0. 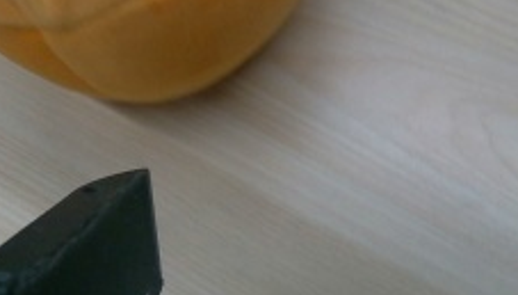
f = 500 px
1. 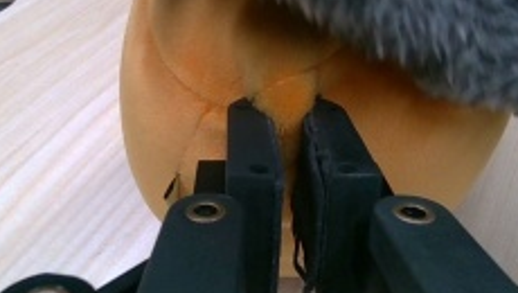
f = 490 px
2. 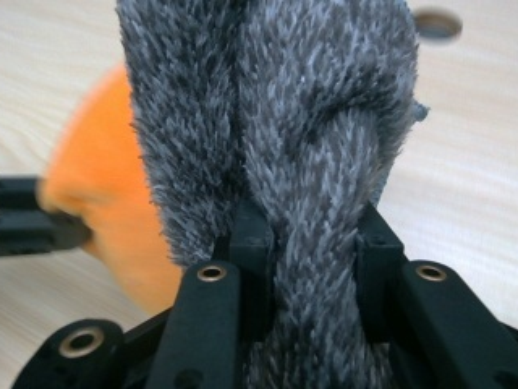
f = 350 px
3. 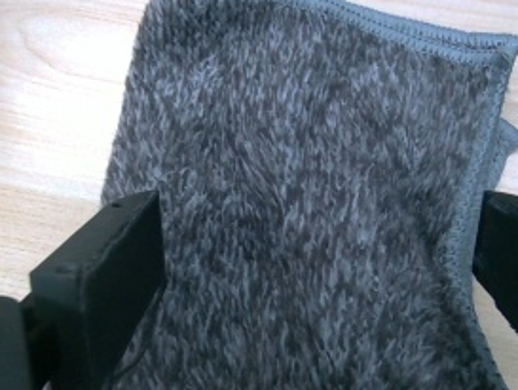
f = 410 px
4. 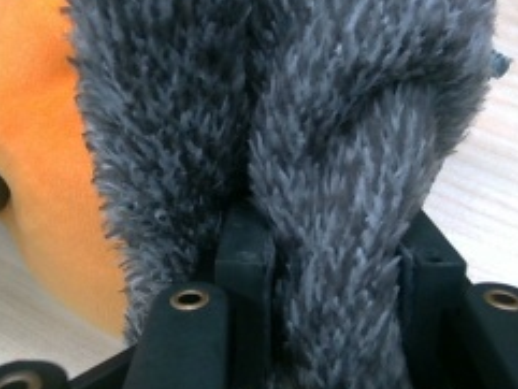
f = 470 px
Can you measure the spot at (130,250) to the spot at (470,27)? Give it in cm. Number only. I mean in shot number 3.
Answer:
16.6
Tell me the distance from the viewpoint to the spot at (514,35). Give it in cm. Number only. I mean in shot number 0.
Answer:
19.8
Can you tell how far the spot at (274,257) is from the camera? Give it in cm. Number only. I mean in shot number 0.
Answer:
17.2
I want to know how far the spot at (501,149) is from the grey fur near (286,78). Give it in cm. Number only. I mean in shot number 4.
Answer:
16.2
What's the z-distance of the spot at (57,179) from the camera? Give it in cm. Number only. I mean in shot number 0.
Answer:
19.6
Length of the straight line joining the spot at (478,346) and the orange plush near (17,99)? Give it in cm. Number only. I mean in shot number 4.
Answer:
12.2
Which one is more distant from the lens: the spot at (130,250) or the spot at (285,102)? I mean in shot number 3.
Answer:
spot at (285,102)
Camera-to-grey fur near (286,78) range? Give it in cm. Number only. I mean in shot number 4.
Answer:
7.3
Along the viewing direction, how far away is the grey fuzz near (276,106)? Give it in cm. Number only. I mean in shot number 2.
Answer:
7.5
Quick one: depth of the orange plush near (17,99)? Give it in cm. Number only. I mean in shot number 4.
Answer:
12.6
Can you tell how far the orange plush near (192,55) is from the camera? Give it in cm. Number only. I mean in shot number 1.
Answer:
10.7
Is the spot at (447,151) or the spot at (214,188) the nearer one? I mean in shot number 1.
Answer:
spot at (214,188)
